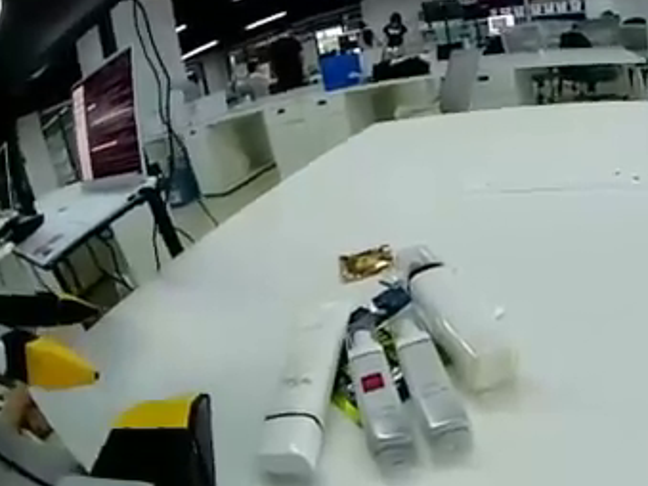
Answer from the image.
Between the point at (159,427) and the point at (561,286), the one lying at greater depth is the point at (561,286).
Of the point at (543,125) and the point at (138,427), the more distant from the viewpoint is the point at (543,125).
The image puts the point at (127,71) at a depth of 24 inches.
Measured point to point, the point at (127,71) and the point at (138,427) are 28 inches apart.
By my estimate, the point at (467,132) is 35 inches from the camera.
The camera is separated from the point at (362,184) by 29 inches.
The Euclidean distance from the point at (159,427) to the point at (362,184) measures 27 inches.
